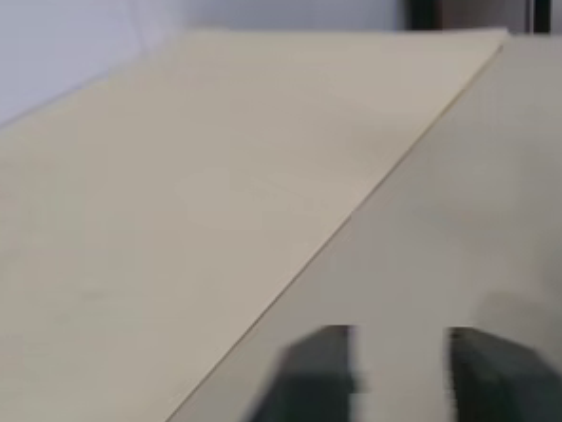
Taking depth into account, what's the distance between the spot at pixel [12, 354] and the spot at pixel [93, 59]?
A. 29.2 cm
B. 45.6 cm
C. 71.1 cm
B. 45.6 cm

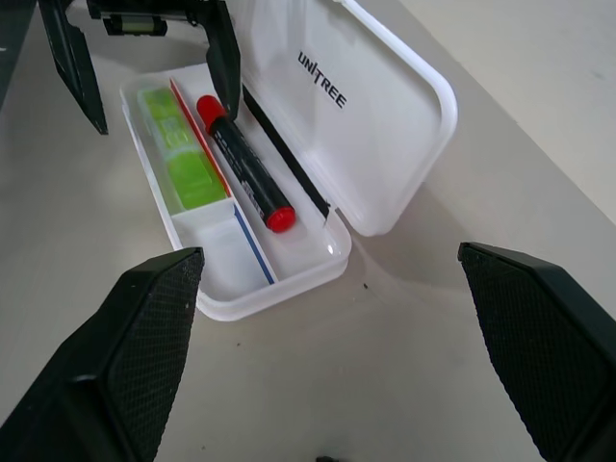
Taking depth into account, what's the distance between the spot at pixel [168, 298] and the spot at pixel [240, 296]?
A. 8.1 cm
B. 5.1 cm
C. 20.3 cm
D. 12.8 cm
D. 12.8 cm

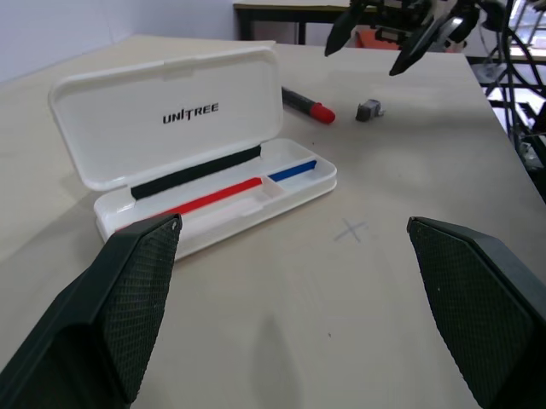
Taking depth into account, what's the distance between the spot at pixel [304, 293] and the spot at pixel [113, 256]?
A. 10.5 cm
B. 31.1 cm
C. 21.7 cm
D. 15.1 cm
D. 15.1 cm

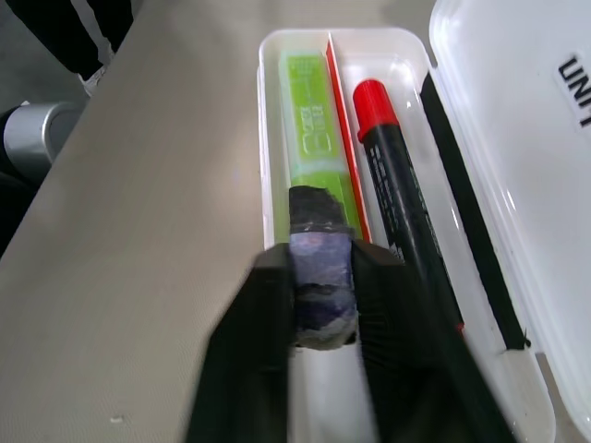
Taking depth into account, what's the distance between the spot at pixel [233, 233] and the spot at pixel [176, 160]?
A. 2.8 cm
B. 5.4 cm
B. 5.4 cm

